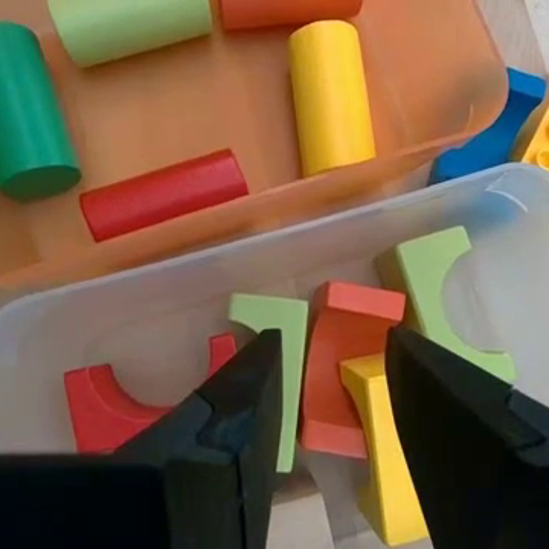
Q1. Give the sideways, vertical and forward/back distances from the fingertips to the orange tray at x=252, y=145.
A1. 2.4 centimetres left, then 3.3 centimetres up, then 12.8 centimetres forward

